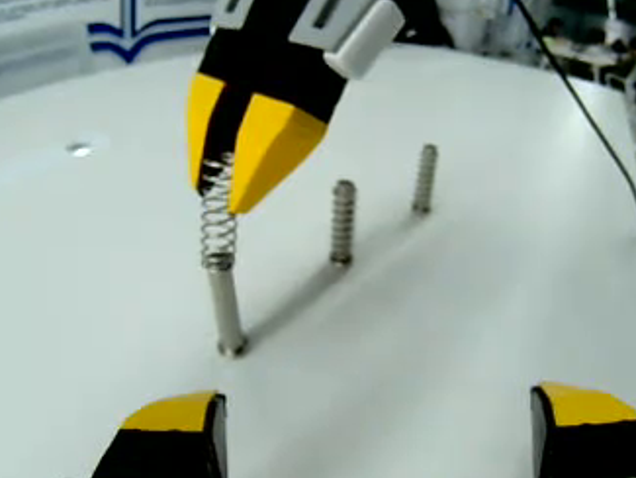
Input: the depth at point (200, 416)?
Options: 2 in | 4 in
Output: 4 in
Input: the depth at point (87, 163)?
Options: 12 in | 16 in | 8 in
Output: 16 in
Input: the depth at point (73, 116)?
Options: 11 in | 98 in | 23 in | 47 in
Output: 23 in
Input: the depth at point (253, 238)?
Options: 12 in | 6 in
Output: 12 in
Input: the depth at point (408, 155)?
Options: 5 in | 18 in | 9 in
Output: 18 in
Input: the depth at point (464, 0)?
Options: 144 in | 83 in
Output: 83 in
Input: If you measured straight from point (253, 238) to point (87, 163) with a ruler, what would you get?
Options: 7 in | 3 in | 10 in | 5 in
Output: 10 in
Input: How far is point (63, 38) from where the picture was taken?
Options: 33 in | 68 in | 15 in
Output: 33 in
